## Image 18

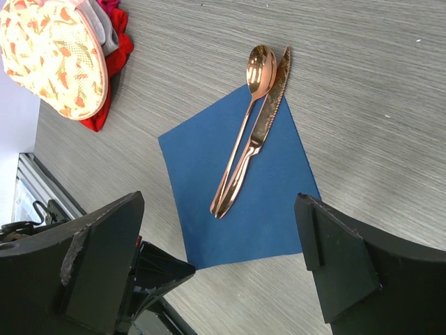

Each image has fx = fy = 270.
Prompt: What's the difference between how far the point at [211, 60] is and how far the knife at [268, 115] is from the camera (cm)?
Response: 4.6 cm

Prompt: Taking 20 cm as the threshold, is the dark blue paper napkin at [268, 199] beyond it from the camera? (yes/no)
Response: Yes

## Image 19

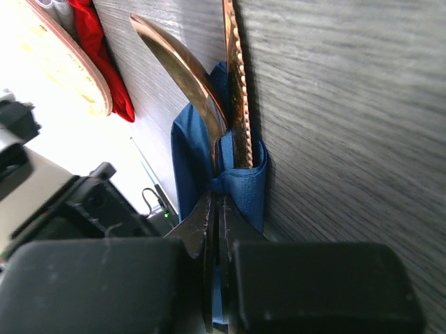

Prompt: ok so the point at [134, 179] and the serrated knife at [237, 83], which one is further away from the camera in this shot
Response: The point at [134, 179]

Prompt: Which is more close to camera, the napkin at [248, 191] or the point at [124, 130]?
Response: The napkin at [248, 191]

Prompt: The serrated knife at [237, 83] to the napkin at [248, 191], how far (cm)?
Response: 4.2 cm

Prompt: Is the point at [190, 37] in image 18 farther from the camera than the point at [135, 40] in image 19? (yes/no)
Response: Yes

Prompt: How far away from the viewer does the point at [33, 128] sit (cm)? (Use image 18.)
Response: 72.7 cm

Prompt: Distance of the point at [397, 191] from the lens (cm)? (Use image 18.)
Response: 24.1 cm

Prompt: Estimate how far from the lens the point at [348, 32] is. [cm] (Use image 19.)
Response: 4.7 cm

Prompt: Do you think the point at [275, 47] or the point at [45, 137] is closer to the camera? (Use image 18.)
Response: The point at [275, 47]

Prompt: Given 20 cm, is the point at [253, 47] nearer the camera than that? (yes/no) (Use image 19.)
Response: Yes

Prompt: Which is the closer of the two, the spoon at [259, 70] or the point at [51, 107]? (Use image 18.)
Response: The spoon at [259, 70]

